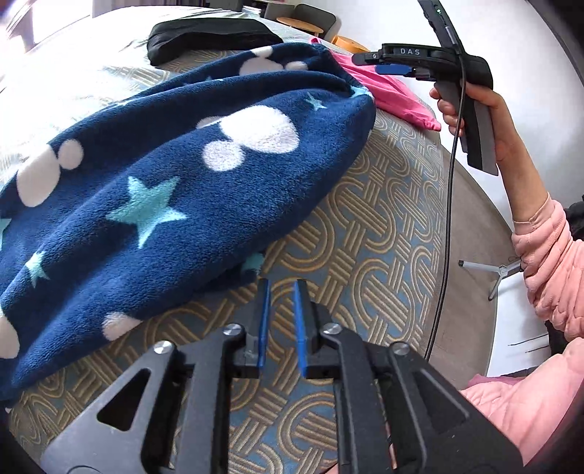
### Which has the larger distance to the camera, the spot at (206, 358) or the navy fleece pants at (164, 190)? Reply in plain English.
The navy fleece pants at (164, 190).

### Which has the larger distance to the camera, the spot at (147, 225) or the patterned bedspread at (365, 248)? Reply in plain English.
The patterned bedspread at (365, 248).

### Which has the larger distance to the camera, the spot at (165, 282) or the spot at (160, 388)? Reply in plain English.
The spot at (165, 282).

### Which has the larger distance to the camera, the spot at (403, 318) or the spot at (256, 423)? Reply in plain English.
The spot at (403, 318).

